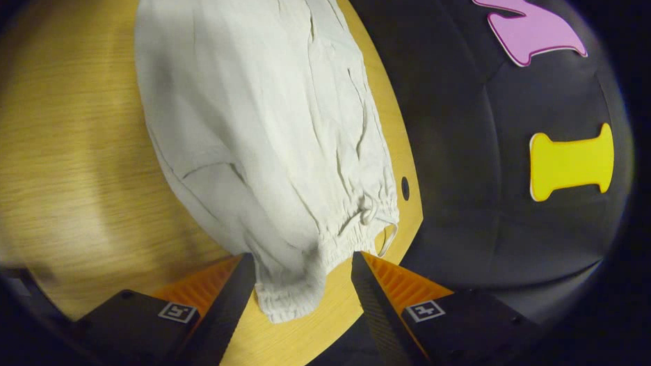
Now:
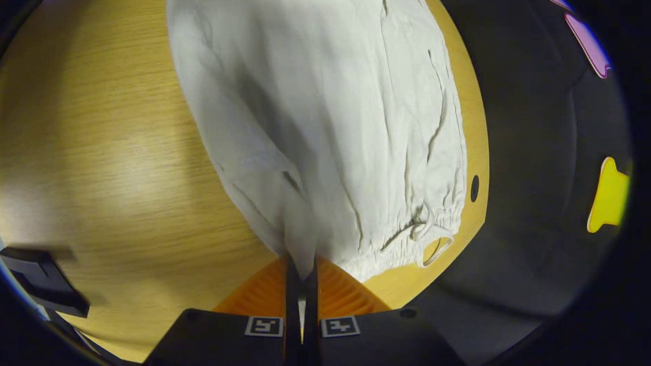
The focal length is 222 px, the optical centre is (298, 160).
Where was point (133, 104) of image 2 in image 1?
[109, 116]
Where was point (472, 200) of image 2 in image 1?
[405, 198]
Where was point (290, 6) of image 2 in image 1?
[235, 37]
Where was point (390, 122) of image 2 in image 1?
[319, 133]
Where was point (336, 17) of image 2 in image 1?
[271, 47]
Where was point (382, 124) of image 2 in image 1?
[312, 135]
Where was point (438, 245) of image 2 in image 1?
[385, 237]
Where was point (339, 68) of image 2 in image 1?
[274, 90]
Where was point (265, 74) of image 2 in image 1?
[218, 95]
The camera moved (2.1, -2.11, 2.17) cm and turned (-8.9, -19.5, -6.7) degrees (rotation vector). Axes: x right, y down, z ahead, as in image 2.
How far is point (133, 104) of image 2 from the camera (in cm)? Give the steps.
Same point in image 1: (109, 116)
Lens distortion: too large to triangulate
Depth ≈ 9.1 cm
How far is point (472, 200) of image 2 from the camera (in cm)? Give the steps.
Same point in image 1: (405, 198)
Lens distortion: too large to triangulate
Depth ≈ 33.1 cm
